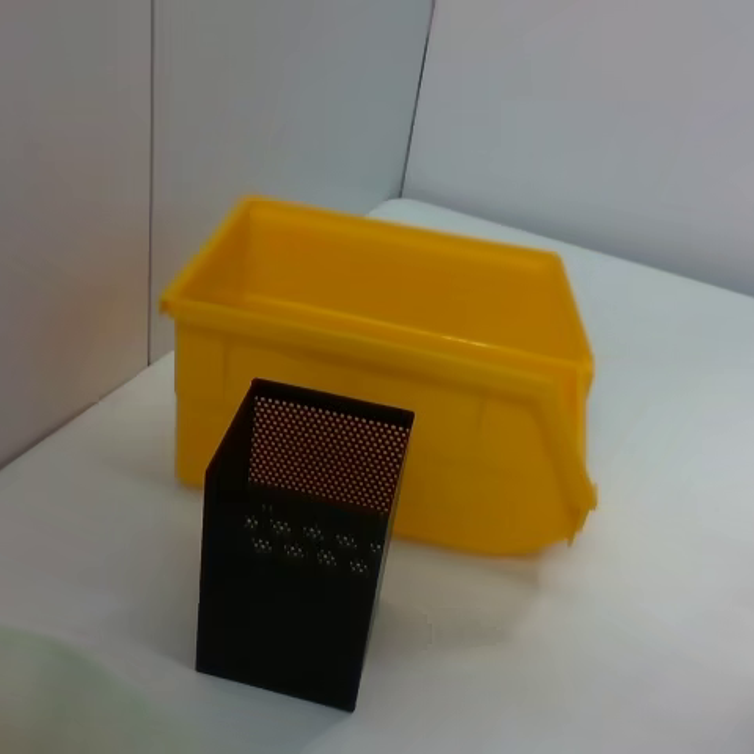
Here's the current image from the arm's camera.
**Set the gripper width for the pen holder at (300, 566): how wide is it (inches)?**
The real-world width of the pen holder at (300, 566) is close to 2.8 inches.

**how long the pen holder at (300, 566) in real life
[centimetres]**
The object referred to as the pen holder at (300, 566) is roughly 13.0 centimetres long.

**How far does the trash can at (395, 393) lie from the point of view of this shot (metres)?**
The range from the camera to the trash can at (395, 393) is 0.452 metres.

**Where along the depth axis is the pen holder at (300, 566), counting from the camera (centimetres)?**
The pen holder at (300, 566) sits 37.5 centimetres from the camera.

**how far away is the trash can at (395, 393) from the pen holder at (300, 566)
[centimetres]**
In the real scene, the pen holder at (300, 566) and the trash can at (395, 393) are separated by 11.1 centimetres, point to point.

